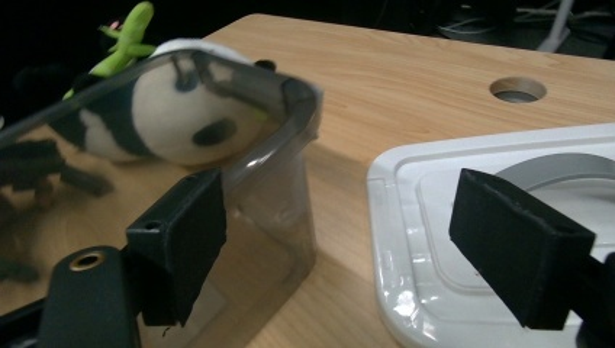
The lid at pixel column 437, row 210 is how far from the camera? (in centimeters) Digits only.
23.7

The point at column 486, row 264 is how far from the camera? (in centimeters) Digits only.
8.4

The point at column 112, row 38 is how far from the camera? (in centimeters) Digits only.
32.2

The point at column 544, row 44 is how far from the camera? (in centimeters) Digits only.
144.2

